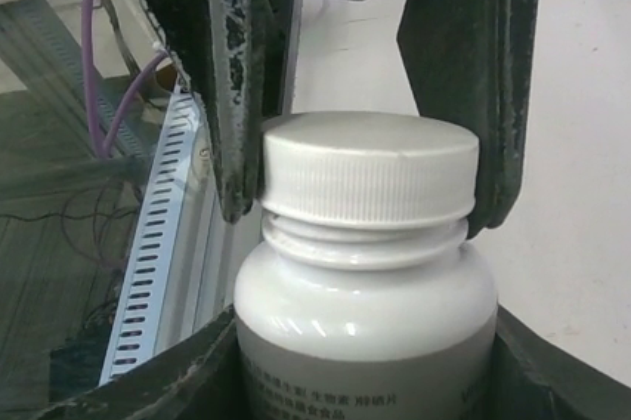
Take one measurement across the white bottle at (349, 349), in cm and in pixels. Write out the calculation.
True span ≈ 4.6 cm
Edges: (240, 349), (491, 349)
Span in the image = 491 − 240 = 251 px
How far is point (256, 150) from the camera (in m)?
0.092
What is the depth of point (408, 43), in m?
0.144
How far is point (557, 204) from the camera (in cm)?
42.4
